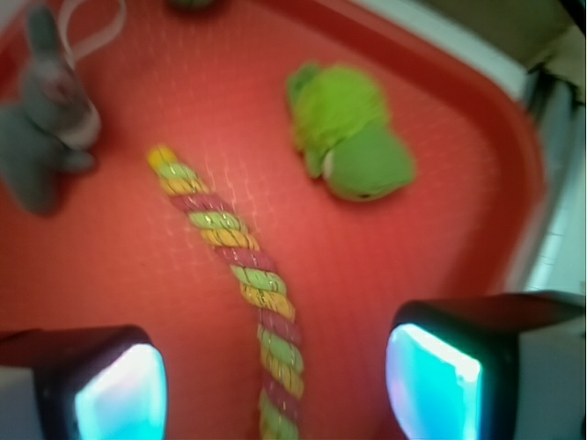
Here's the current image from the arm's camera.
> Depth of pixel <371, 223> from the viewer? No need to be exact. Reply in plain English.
The distance from the camera to pixel <371, 223> comes out to 15 centimeters.
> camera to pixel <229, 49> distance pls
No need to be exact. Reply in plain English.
Measured from the camera, pixel <229, 49> is 16 centimeters away.
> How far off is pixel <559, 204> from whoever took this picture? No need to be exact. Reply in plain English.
The distance from the camera to pixel <559, 204> comes out to 15 centimeters.
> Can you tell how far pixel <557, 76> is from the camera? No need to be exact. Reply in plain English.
The depth of pixel <557, 76> is 17 centimeters.
